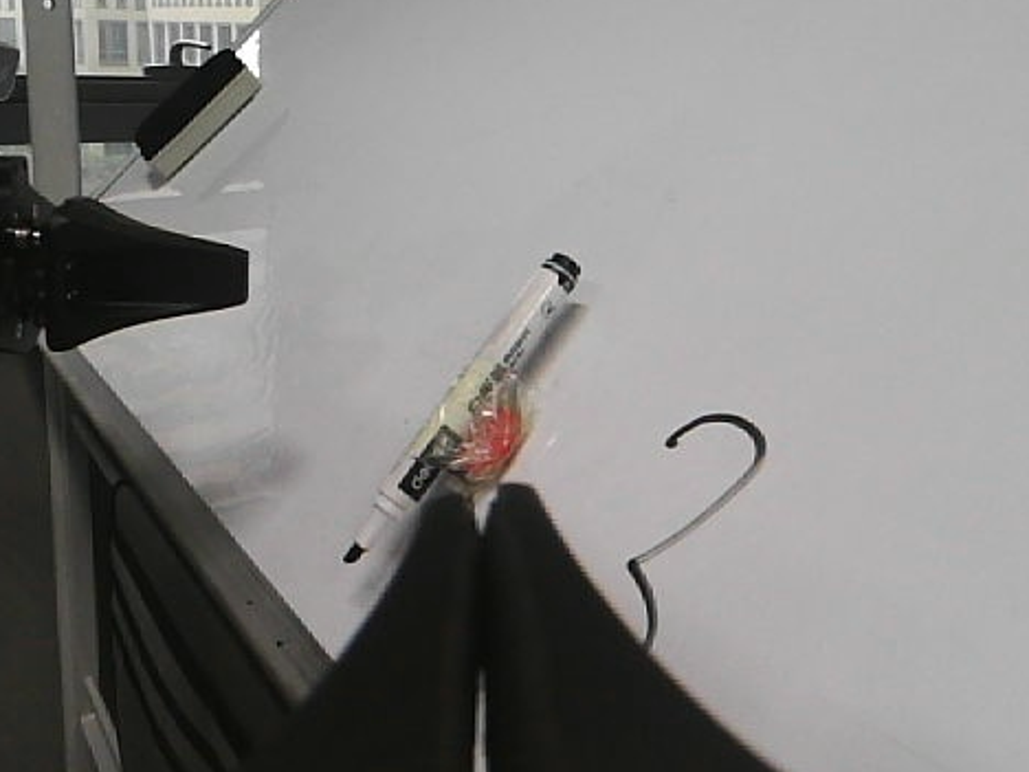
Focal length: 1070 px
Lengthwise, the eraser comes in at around 11.1 centimeters.
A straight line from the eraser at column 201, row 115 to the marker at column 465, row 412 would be 54.6 centimeters long.
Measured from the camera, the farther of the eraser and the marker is the eraser.
